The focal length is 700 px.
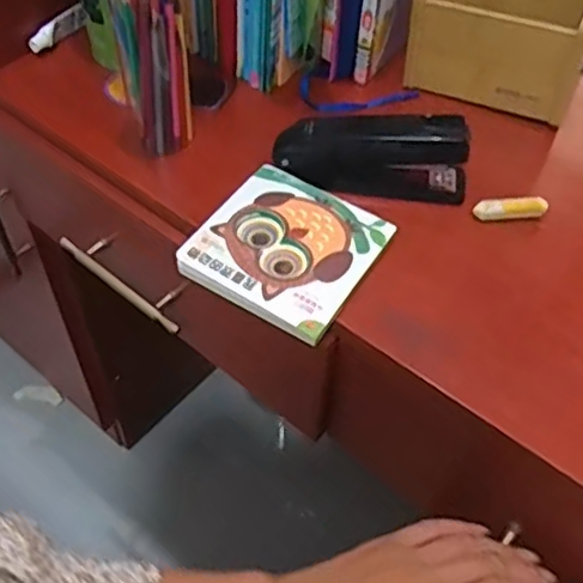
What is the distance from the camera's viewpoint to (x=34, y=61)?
0.689 m

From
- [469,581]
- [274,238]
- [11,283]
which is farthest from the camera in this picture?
[11,283]

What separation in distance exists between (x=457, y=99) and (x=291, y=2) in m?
0.179

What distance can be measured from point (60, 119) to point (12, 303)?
71.6 cm

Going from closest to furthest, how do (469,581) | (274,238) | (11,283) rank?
(469,581) < (274,238) < (11,283)

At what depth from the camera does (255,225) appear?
542mm

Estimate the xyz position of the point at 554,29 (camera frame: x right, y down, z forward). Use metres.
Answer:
(0.215, -0.214, 0.572)

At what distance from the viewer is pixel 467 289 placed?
51.5 centimetres

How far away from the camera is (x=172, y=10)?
20.20 inches

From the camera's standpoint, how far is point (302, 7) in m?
0.608

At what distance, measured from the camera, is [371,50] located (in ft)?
2.130

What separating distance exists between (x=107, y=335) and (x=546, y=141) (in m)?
0.671

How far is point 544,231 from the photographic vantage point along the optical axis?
1.854 feet

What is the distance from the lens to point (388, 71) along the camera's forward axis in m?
0.677

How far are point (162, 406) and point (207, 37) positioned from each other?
2.548 ft

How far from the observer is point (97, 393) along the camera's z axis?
1.117 m

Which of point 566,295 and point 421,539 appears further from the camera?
point 566,295

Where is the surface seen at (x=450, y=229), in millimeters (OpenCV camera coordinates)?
(125, -49, 555)

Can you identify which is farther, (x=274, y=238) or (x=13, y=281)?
(x=13, y=281)

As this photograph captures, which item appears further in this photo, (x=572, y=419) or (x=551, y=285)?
(x=551, y=285)

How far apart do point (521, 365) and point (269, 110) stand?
339mm

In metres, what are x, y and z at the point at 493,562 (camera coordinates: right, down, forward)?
(0.122, 0.163, 0.439)

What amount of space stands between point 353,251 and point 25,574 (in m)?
0.299
